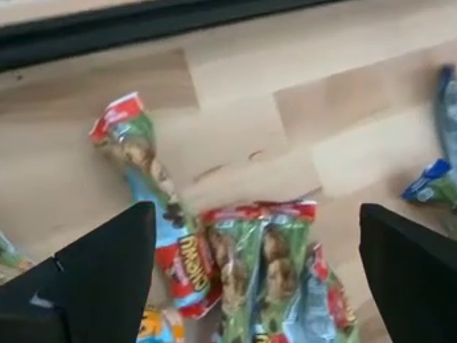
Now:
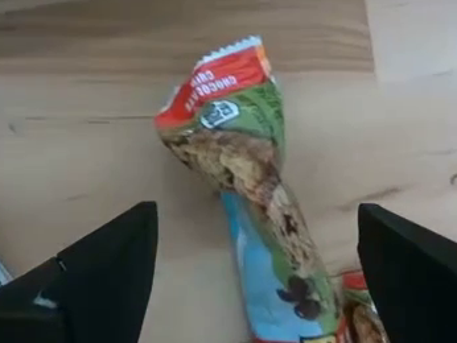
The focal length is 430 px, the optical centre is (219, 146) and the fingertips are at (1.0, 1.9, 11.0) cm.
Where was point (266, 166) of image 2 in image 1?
[147, 152]
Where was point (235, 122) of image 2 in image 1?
[129, 131]
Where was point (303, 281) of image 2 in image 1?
[174, 206]
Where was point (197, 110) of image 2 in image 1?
[109, 128]
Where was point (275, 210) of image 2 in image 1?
[154, 170]
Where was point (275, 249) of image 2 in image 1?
[157, 191]
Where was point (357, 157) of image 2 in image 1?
[197, 150]
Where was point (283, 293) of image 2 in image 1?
[165, 215]
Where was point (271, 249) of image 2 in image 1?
[155, 192]
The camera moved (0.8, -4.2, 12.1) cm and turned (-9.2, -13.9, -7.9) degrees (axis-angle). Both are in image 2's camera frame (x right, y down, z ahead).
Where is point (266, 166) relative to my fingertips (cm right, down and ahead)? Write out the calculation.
Same point in image 1: (147, 152)
Lens distortion: small
With the camera's turn undone = (147, 152) rotated by (9.2, 13.9, 7.9) degrees = (256, 80)
Shift in y = 80 - 166 = -86 px
Pixels from centre = 80 - 146 = -66 px
Depth = (focal length * move down - pixels from centre * move ahead) / shift = (430 * (-4.2) - (-66) * 12.1) / (-86) = (-1806 - (-798.6)) / (-86) = -1007.4 / (-86) = 11.7 cm
Right of the camera = (x - centre x) * depth / focal length = (266 - 219) * 11.7 / 430 = 1.3 cm
Down from the camera = (y - centre y) * depth / focal length = (166 - 146) * 11.7 / 430 = 0.5 cm
From the fingertips = (right, down, depth) - fingertips = (1.3, 0.5, 11.7) - (1.0, 1.9, 11.0) = (0.3, -1.4, 0.7) cm
Would closing now pinch that exact spot? maybe
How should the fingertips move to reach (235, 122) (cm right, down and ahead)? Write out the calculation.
Same point in image 1: (129, 131)
Lens distortion: small
With the camera's turn undone = (129, 131) rotated by (9.2, 13.9, 7.9) degrees = (241, 57)
Shift in y = 57 - 122 = -65 px
Pixels from centre = 57 - 146 = -89 px
Depth = (focal length * move down - pixels from centre * move ahead) / shift = (430 * (-4.2) - (-89) * 12.1) / (-65) = (-1806 - (-1076.9)) / (-65) = -729.1 / (-65) = 11.2 cm
Right of the camera = (x - centre x) * depth / focal length = (235 - 219) * 11.2 / 430 = 0.4 cm
Down from the camera = (y - centre y) * depth / focal length = (122 - 146) * 11.2 / 430 = -0.6 cm
From the fingertips = (right, down, depth) - fingertips = (0.4, -0.6, 11.2) - (1.0, 1.9, 11.0) = (-0.6, -2.5, 0.2) cm
Would closing now pinch that exact spot? no
